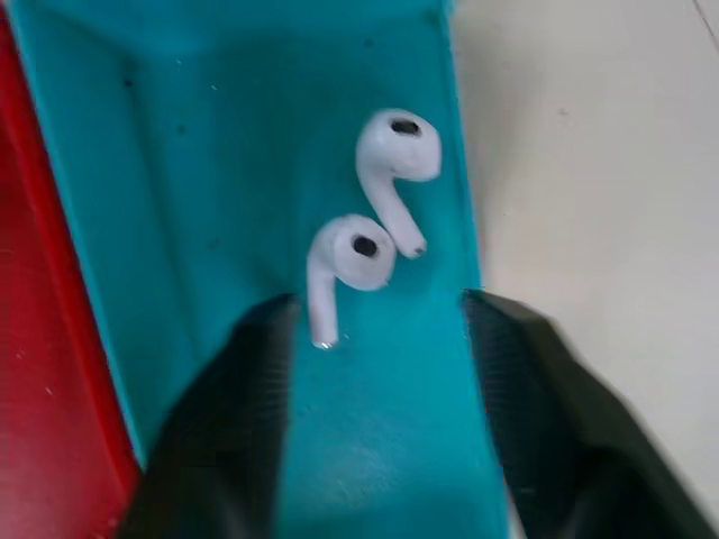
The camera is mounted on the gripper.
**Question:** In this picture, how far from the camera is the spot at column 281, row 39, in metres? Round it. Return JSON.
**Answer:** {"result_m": 0.11}

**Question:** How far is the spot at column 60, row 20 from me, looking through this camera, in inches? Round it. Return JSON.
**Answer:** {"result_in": 4}

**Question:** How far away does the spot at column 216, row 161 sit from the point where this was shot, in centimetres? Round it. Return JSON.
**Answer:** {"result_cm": 12}

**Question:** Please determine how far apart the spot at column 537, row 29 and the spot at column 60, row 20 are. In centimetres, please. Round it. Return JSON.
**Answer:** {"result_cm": 12}

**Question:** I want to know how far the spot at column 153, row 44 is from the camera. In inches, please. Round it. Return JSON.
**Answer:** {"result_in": 5}

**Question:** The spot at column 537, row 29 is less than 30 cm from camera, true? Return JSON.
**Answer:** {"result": true}

